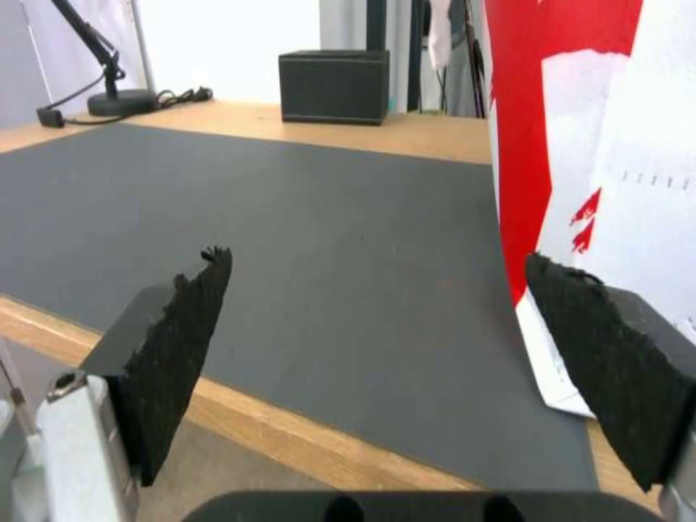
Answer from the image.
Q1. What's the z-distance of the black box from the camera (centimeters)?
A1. 68.3

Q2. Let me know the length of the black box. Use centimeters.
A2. 20.9

